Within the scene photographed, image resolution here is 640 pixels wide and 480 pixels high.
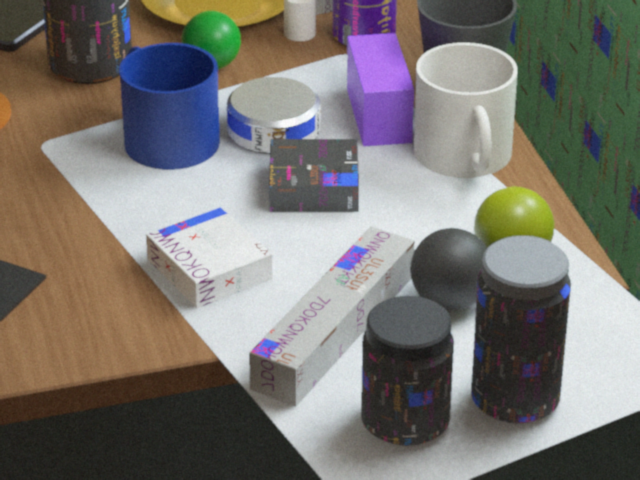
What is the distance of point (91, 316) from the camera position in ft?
5.31

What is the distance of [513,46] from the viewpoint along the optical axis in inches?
108.32

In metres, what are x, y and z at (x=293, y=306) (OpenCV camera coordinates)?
(-0.021, 0.052, 1.569)

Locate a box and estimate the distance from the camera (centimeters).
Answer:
(209, 257), 163.9 centimeters

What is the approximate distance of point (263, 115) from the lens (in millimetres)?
1800

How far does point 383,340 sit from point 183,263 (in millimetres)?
253

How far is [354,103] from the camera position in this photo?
185.8 centimetres

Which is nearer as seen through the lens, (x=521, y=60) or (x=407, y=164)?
(x=407, y=164)

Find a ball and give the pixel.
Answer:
[214,36]

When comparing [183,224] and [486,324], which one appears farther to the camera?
[183,224]

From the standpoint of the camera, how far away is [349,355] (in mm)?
1579

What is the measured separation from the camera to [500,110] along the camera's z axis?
175.3 cm

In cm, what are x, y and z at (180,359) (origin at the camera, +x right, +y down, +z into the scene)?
(-10.9, 9.4, 157.5)

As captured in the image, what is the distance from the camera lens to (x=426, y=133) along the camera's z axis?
177.5cm

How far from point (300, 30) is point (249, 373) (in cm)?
53.4

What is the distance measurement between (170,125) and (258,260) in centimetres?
19.0

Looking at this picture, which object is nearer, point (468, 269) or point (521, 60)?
point (468, 269)

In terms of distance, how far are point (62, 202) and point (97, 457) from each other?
28.03 inches

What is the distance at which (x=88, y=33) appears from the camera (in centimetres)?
187.2
